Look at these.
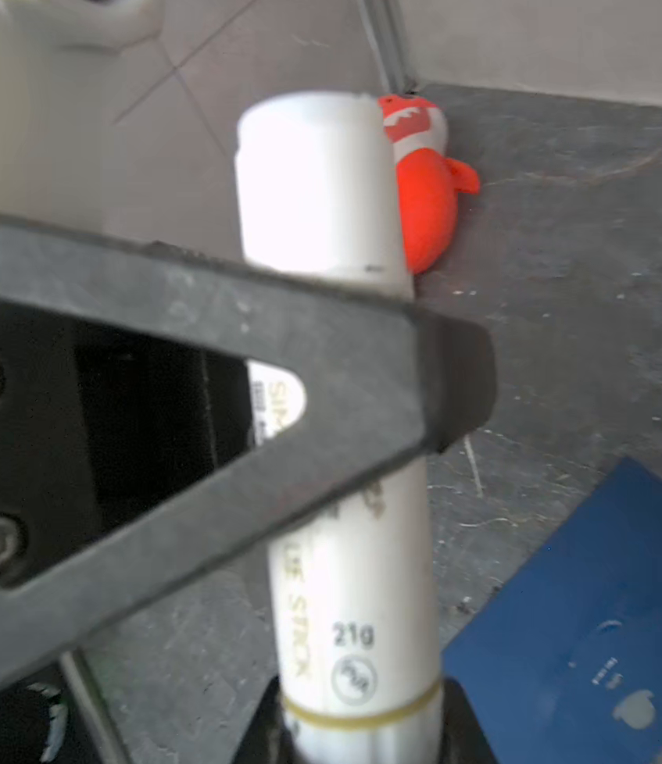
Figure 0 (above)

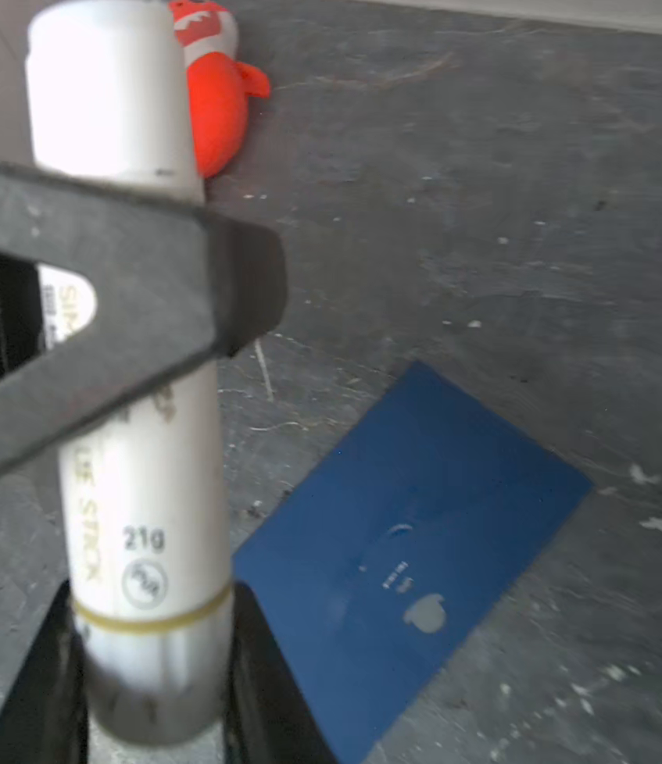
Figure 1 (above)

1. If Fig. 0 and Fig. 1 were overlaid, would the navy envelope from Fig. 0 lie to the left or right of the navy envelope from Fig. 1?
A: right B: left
A: right
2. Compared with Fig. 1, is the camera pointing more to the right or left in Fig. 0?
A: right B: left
B: left
